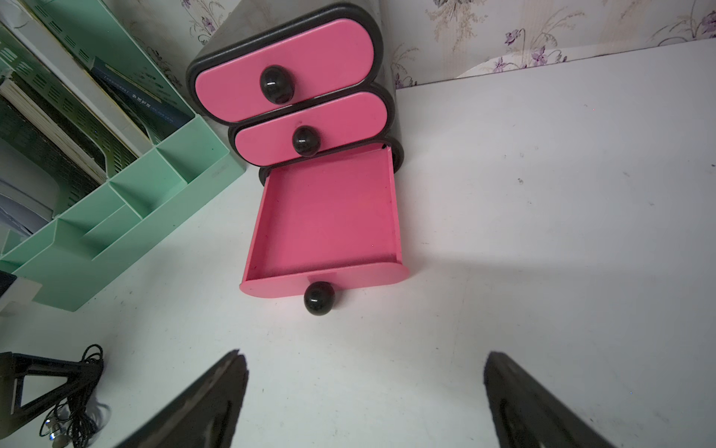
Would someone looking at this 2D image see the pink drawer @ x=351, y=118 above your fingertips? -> yes
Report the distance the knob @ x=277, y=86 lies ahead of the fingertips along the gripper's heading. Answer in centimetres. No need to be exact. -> approximately 19 cm
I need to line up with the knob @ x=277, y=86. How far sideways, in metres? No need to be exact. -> 0.08 m left
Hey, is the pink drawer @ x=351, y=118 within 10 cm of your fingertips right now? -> no
